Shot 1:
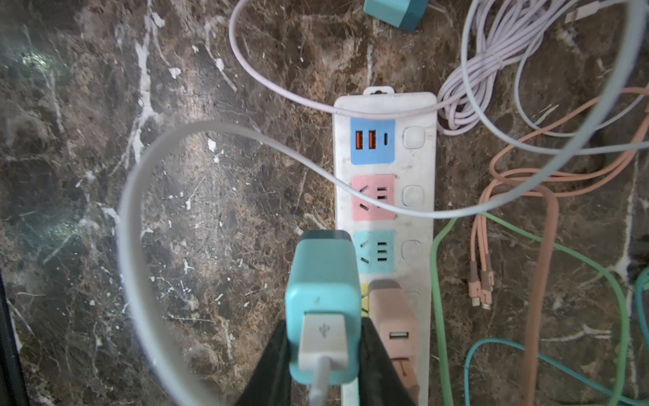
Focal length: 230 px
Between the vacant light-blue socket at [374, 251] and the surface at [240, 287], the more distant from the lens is the surface at [240, 287].
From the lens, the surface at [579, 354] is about 0.23 m away.
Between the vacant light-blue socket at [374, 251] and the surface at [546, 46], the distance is 0.22 m.
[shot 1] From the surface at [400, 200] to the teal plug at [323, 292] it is 0.13 m.
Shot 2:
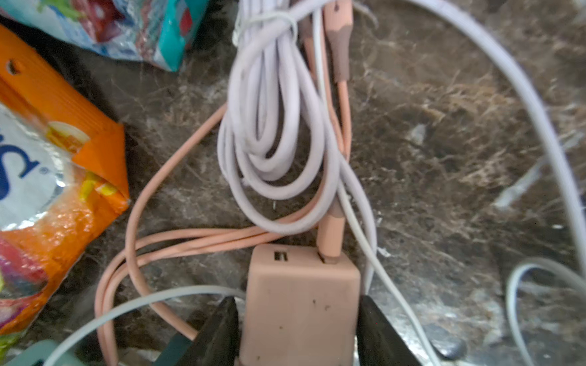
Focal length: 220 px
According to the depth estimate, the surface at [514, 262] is 0.10 m from the camera.
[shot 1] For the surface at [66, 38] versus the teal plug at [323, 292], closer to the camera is the teal plug at [323, 292].
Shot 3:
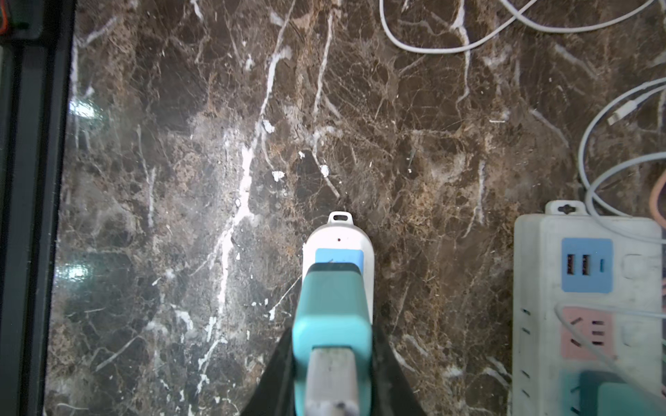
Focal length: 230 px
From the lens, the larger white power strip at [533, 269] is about 0.16 m away.
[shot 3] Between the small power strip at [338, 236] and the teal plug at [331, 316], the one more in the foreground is the teal plug.
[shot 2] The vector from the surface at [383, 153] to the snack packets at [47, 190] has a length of 0.13 m.
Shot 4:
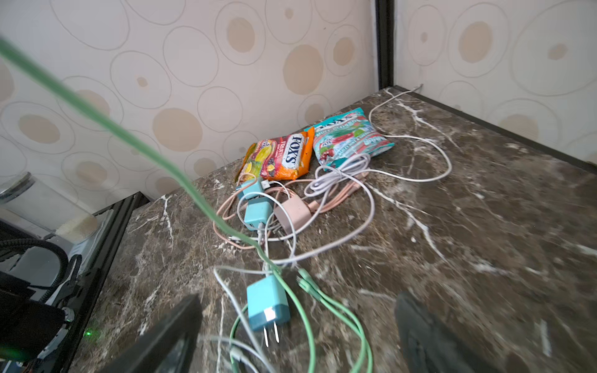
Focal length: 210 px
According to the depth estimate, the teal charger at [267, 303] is 0.23 m from the camera.
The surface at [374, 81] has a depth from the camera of 0.59 m.
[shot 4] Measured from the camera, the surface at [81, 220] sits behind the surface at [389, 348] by 0.26 m.
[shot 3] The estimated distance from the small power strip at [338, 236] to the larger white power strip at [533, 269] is 0.14 m.
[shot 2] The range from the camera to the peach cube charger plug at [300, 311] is 0.07 m.
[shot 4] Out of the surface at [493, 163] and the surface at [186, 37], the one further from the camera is the surface at [186, 37].
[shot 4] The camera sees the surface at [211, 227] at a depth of 0.38 m.
